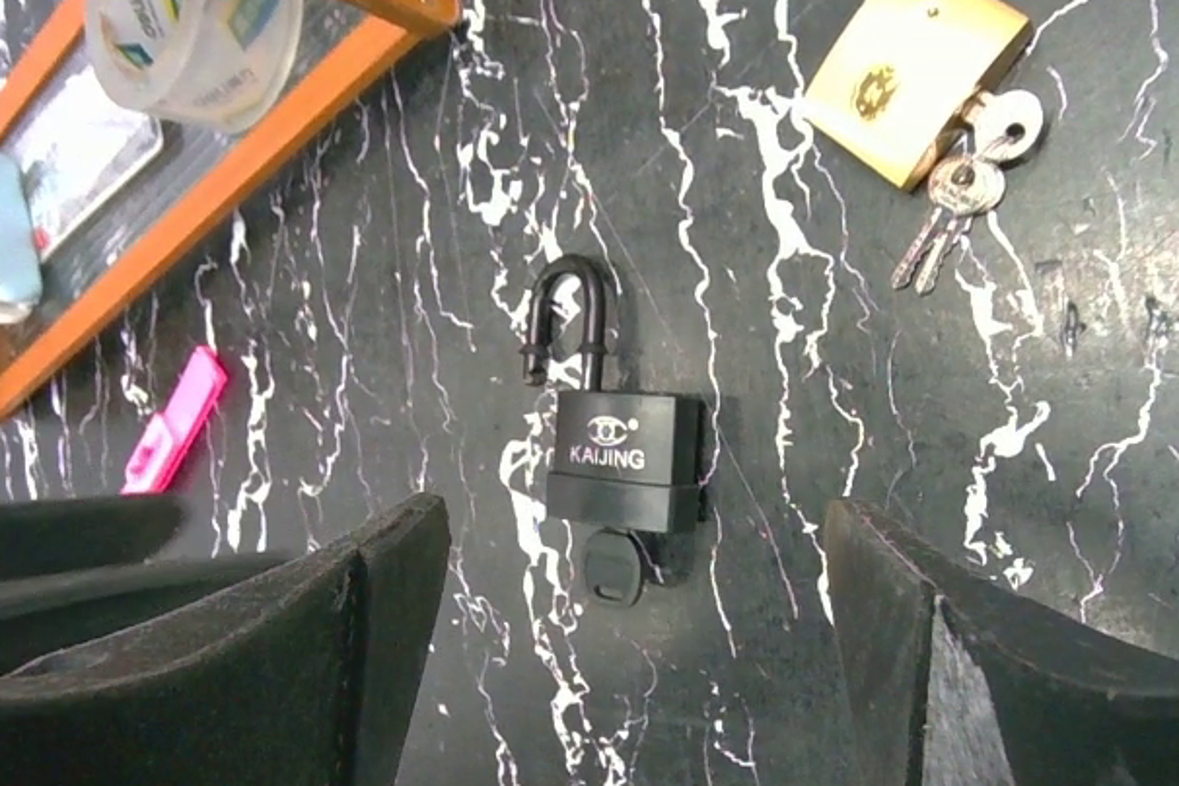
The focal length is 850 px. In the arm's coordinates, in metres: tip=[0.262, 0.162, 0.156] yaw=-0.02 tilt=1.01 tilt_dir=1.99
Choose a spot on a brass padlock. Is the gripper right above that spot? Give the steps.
Brass padlock: pixel (934, 37)
Going straight down, the gripper lands at: (900, 466)
Offset right in the image: about 0.017 m
Offset up in the image: about 0.126 m
Image right, in the arm's axes = (cos(yaw), sin(yaw)) = (cos(-0.02), sin(-0.02)) = (1.000, -0.020)
Image up, in the arm's axes = (-sin(yaw), cos(yaw)) = (0.020, 1.000)
Move = offset right * image right + offset up * image up = 0.017 * (1.000, -0.020) + 0.126 * (0.020, 1.000) = (0.020, 0.126) m
Goal = tip + move = (0.262, 0.162) + (0.020, 0.126) = (0.282, 0.288) m
Distance to move = sqrt(0.020^2 + 0.126^2) = 0.128 m
Lined up (within 0.02 m)? 0.128 >= 0.02, so no
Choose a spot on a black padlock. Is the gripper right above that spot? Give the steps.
Black padlock: pixel (621, 485)
Going straight down, the gripper lands at: (900, 466)
Offset right in the image: about -0.090 m
Offset up in the image: about -0.007 m
Image right, in the arm's axes = (cos(yaw), sin(yaw)) = (cos(-0.02), sin(-0.02)) = (1.000, -0.020)
Image up, in the arm's axes = (-sin(yaw), cos(yaw)) = (0.020, 1.000)
Move = offset right * image right + offset up * image up = -0.090 * (1.000, -0.020) + (-0.007) * (0.020, 1.000) = (-0.090, -0.005) m
Goal = tip + move = (0.262, 0.162) + (-0.090, -0.005) = (0.172, 0.157) m
Distance to move = sqrt((-0.090)^2 + (-0.005)^2) = 0.090 m
Lined up (within 0.02 m)? 0.090 >= 0.02, so no
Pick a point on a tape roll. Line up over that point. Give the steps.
Tape roll: pixel (191, 12)
Going straight down, the gripper lands at: (900, 466)
Offset right in the image: about -0.283 m
Offset up in the image: about 0.191 m
Image right, in the arm's axes = (cos(yaw), sin(yaw)) = (cos(-0.02), sin(-0.02)) = (1.000, -0.020)
Image up, in the arm's axes = (-sin(yaw), cos(yaw)) = (0.020, 1.000)
Move = offset right * image right + offset up * image up = -0.283 * (1.000, -0.020) + 0.191 * (0.020, 1.000) = (-0.279, 0.197) m
Goal = tip + move = (0.262, 0.162) + (-0.279, 0.197) = (-0.017, 0.359) m
Distance to move = sqrt((-0.279)^2 + 0.197^2) = 0.342 m
Lined up before the move (within 0.02 m)? 0.342 >= 0.02, so no
